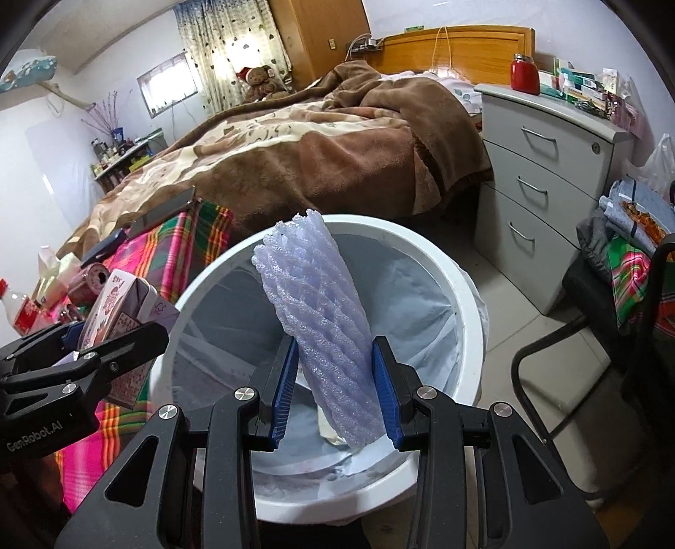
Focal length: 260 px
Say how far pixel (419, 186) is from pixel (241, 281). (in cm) 51.8
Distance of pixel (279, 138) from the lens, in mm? 622
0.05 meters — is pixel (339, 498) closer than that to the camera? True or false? False
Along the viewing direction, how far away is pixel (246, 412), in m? 0.069
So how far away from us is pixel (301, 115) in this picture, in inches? 36.3
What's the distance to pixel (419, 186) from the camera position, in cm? 59.1
